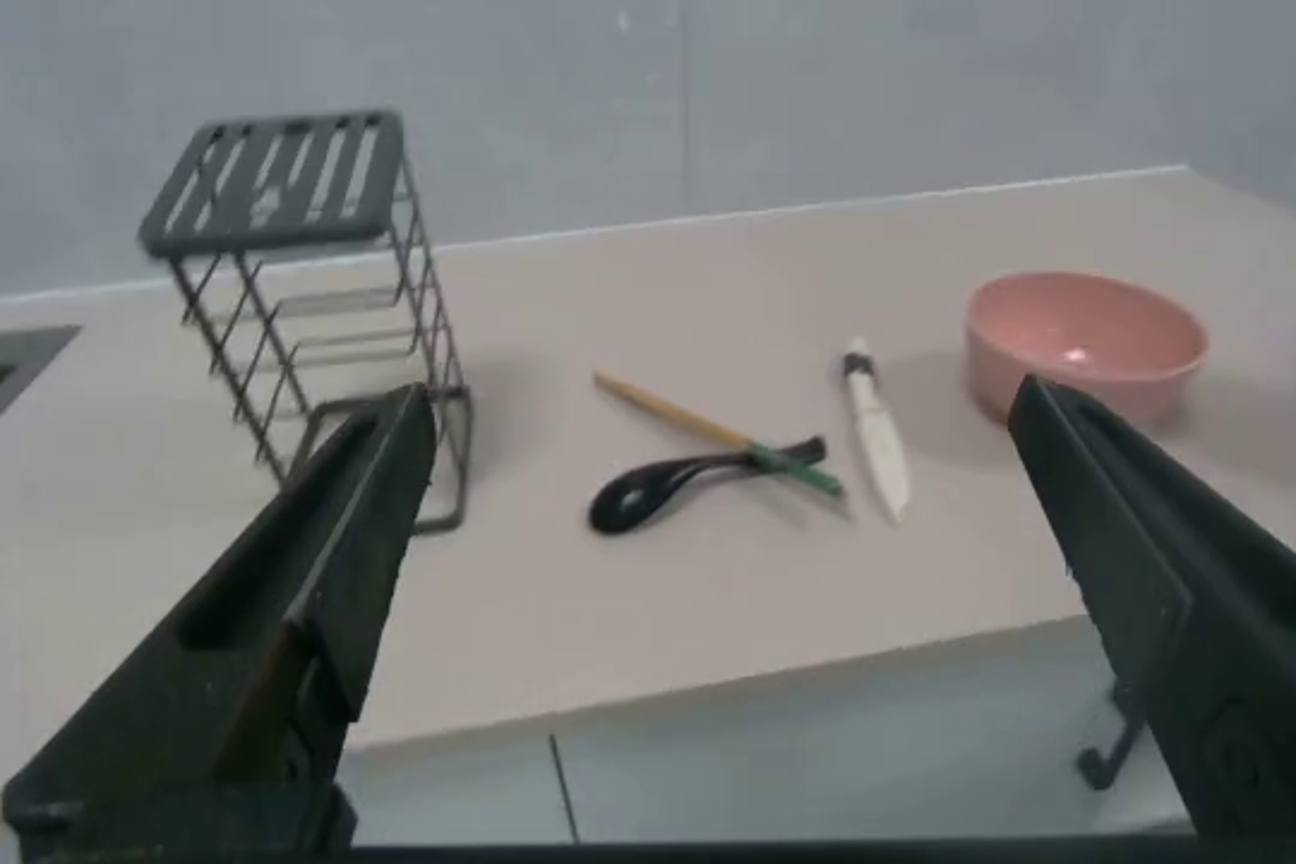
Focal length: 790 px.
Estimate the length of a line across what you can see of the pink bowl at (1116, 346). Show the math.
Real size ≈ 14.9 cm
Edges: (968, 346), (1206, 346)
Apparent size = 1206 − 968 = 238 px
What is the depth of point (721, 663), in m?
0.383
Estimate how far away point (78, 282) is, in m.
0.769
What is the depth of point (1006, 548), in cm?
44.6
